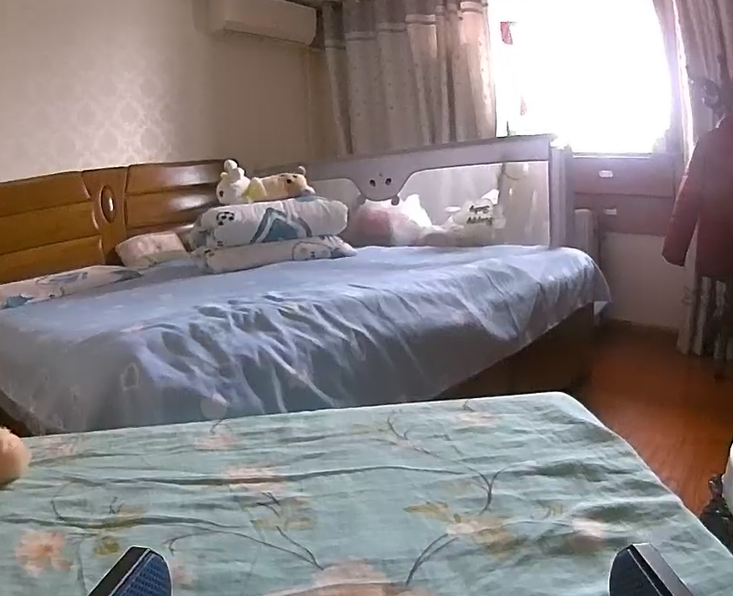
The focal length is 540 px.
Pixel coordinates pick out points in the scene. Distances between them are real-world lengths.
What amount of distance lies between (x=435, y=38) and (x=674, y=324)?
6.918 feet

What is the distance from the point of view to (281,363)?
0.757m

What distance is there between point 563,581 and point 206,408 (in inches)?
19.45

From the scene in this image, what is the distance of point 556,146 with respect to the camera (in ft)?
6.500

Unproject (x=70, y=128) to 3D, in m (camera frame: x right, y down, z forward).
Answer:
(-1.501, -0.933, 2.382)

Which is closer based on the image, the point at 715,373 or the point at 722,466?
the point at 722,466

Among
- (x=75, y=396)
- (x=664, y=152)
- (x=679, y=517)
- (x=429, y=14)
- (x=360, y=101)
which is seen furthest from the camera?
(x=360, y=101)

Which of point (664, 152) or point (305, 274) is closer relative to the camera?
point (305, 274)

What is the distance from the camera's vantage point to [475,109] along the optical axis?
2.876m

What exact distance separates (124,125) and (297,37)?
1.376 m

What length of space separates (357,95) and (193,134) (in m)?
1.091

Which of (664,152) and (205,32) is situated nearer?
(664,152)

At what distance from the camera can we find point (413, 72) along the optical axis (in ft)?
10.189

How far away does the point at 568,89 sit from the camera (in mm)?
2675

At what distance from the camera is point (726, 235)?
183.4 centimetres

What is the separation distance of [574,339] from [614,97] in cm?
156.2

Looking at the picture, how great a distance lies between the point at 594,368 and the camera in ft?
6.962

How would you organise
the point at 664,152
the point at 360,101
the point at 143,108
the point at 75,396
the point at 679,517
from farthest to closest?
the point at 360,101 → the point at 143,108 → the point at 664,152 → the point at 75,396 → the point at 679,517

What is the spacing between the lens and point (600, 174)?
2591 mm

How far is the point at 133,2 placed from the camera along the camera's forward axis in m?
2.562

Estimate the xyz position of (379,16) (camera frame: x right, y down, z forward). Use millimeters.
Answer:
(66, -1852, 3179)

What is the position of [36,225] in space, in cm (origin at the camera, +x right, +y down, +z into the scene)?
(-155.2, -41.0, 220.2)

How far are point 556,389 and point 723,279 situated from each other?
1.031 meters
